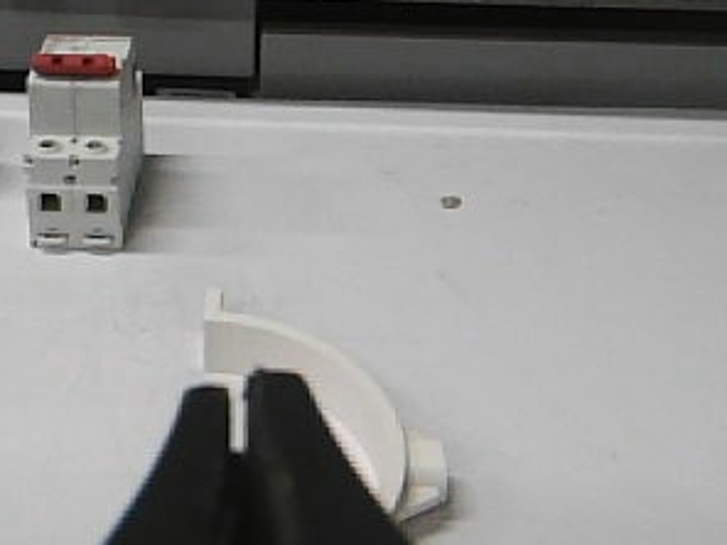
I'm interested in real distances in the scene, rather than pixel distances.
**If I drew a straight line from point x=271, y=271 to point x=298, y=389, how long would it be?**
344 millimetres

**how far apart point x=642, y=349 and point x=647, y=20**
204 millimetres

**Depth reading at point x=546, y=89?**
575 millimetres

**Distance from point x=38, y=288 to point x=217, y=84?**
173 millimetres

